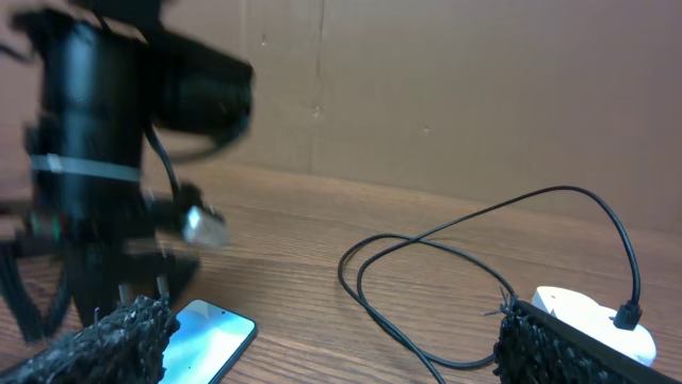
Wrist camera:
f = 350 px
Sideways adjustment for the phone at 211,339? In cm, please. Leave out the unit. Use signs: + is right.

-10.8

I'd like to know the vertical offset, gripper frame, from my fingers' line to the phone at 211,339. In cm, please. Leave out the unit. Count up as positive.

-16.4

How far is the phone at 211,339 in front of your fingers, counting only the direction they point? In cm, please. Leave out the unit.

13.9

